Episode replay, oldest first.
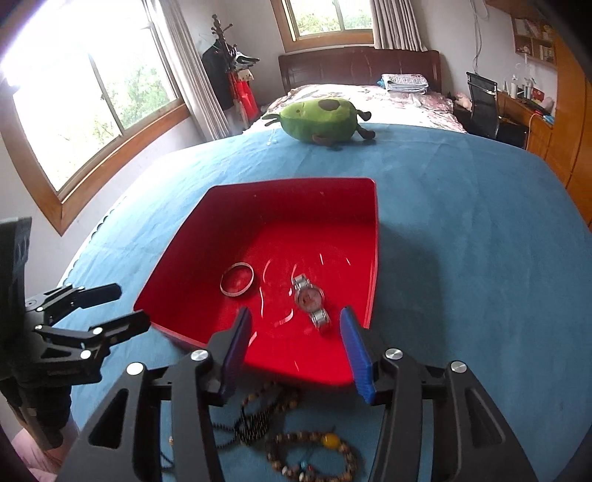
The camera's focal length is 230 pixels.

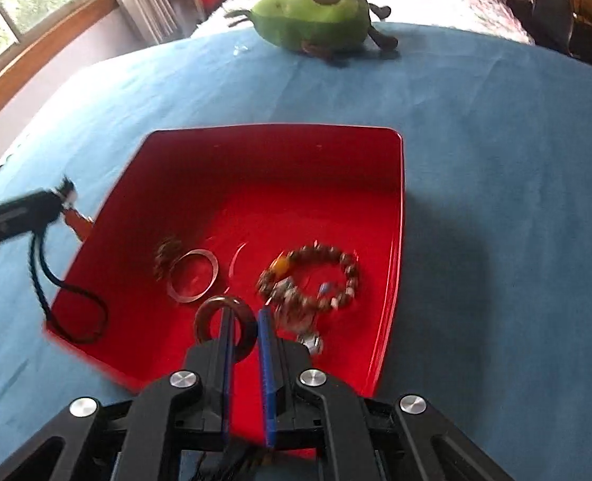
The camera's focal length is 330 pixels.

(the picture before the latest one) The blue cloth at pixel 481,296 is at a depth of 0.19 metres.
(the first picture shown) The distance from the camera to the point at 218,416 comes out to 0.18 metres.
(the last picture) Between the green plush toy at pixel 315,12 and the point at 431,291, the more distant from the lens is the green plush toy at pixel 315,12.
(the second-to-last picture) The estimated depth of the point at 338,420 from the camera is 0.16 metres.
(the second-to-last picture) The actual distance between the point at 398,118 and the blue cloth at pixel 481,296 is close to 1.56 metres.
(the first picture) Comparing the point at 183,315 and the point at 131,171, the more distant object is the point at 131,171.
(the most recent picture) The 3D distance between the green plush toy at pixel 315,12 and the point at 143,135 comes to 0.30 metres.
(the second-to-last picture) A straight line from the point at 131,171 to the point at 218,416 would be 1.67 metres long.
